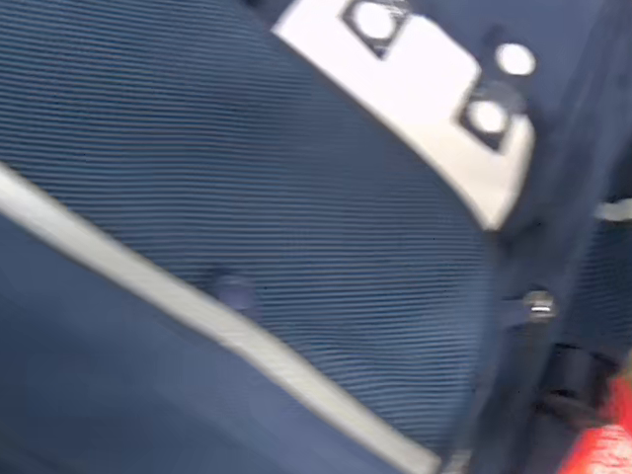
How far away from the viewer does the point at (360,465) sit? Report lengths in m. 0.196 metres
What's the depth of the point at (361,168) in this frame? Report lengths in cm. 24.6 centimetres
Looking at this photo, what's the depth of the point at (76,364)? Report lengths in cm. 18.2 centimetres
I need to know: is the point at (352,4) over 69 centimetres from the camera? no
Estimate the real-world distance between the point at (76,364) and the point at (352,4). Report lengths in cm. 17.2 centimetres
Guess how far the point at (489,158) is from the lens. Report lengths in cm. 28.1 centimetres
